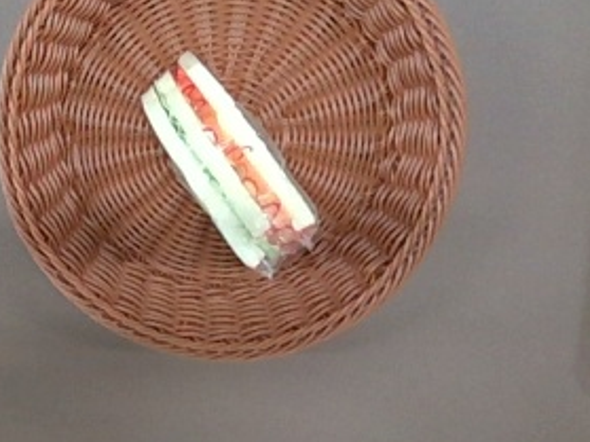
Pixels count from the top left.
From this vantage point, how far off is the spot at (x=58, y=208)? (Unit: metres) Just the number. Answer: 0.537
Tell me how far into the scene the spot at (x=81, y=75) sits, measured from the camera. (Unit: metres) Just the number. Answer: 0.537
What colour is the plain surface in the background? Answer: The surface is grey.
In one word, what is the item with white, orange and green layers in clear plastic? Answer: Sandwich
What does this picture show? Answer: A wrapped sandwich lies in a round brown woven basket on a plain grey surface.
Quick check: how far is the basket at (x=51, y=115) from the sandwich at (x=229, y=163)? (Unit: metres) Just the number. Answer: 0.136
